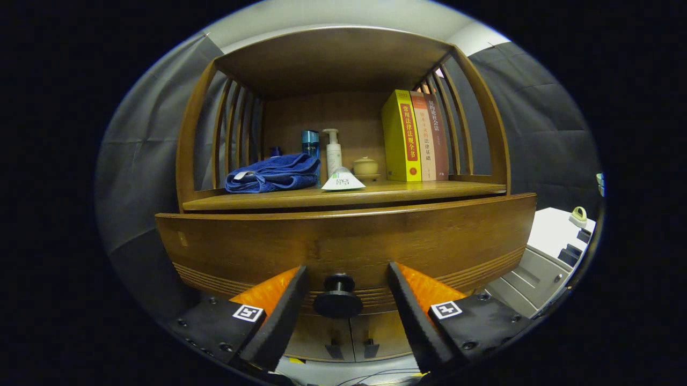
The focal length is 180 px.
The estimated depth of point (261, 192) from the camera is 29.5 cm.
The z-distance from the camera to point (425, 106) is 36.4 cm.
Measured from the camera, the farther of point (322, 147) and point (258, 280) is point (322, 147).
Of point (489, 178) and point (462, 242), the one in front from the camera's view is point (462, 242).
From the look of it, point (346, 127) is 54.0 cm from the camera.
The direct distance between point (258, 280) and point (346, 127) works out to 54.7 cm.
